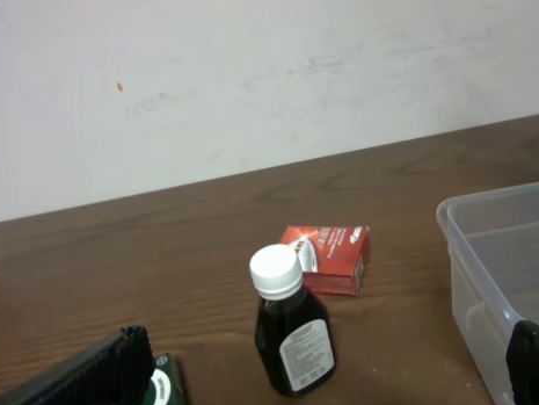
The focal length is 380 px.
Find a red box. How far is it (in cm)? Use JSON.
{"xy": [327, 258], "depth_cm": 34.2}
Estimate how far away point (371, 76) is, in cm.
55.5
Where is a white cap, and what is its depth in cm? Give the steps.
Pixel: (277, 270)
Edges: (266, 246), (285, 297)
Size in pixels = sqrt((285 - 266)^2 + (297 - 246)^2) = 54 px
True size ≈ 3.3 cm
Distance = focal length * true size / size in pixels = 380 * 3.3 / 54 = 23.2 cm
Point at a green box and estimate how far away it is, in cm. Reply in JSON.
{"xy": [161, 389], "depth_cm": 26.0}
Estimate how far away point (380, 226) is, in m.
0.426
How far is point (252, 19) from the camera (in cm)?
49.8
